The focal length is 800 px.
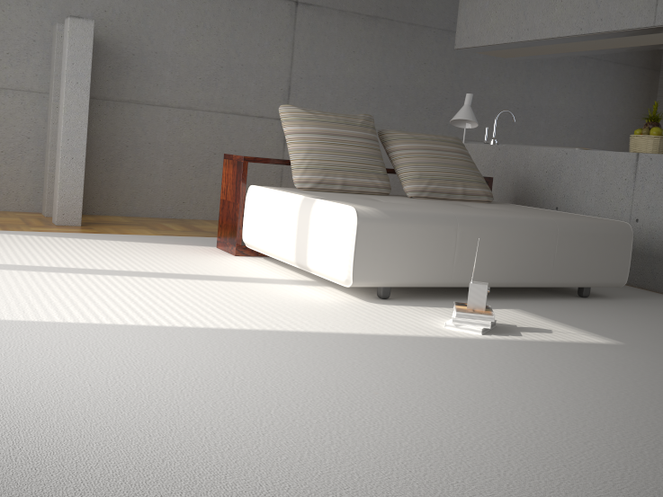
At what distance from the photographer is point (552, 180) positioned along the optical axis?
680cm

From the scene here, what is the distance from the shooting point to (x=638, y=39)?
647cm

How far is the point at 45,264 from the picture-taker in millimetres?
4637

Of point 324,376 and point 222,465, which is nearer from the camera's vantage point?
point 222,465

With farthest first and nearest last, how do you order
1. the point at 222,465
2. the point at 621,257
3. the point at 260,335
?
the point at 621,257, the point at 260,335, the point at 222,465

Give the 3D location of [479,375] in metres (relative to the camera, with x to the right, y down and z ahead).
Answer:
(0.57, 0.49, 3.09)

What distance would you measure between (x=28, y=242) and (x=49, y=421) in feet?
11.6

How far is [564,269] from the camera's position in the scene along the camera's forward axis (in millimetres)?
5014

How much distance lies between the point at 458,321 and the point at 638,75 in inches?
316

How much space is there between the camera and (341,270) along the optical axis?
4.36 m

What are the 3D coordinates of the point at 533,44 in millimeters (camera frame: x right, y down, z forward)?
(1860, -1885, 7262)

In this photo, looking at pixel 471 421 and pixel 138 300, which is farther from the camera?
pixel 138 300

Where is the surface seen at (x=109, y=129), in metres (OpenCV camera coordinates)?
(-2.10, -1.12, 7.48)

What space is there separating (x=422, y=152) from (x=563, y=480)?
4123mm

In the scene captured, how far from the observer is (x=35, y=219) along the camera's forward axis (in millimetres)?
6749

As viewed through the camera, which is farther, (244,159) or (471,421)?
(244,159)

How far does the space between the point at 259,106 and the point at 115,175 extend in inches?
64.0

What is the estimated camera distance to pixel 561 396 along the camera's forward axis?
9.52 feet

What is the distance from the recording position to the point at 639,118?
1068cm

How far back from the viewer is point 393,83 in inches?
348

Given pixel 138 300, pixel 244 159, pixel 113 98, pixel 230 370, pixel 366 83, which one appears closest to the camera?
pixel 230 370

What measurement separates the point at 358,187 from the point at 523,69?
4840 millimetres

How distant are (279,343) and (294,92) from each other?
17.7ft
